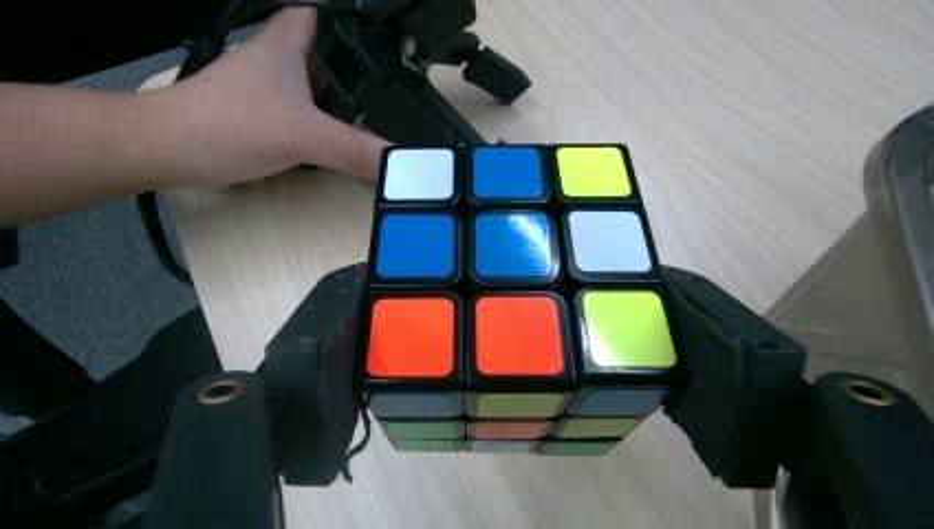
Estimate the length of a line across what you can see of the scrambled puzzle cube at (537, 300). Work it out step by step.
Real size ≈ 5.4 cm
Edge pixels: (366, 300), (666, 300)
Size in pixels = 666 - 366 = 300 px
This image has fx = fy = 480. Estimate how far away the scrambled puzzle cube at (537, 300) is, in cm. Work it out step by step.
Distance = focal length * real size / size in pixels = 480 * 5.4 / 300 = 8.6 cm
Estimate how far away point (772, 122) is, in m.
0.309
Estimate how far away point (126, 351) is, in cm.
90.8
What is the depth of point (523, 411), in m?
0.087
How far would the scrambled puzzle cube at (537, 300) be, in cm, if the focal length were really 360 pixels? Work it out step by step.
Distance = focal length * real size / size in pixels = 360 * 5.4 / 300 = 6.5 cm
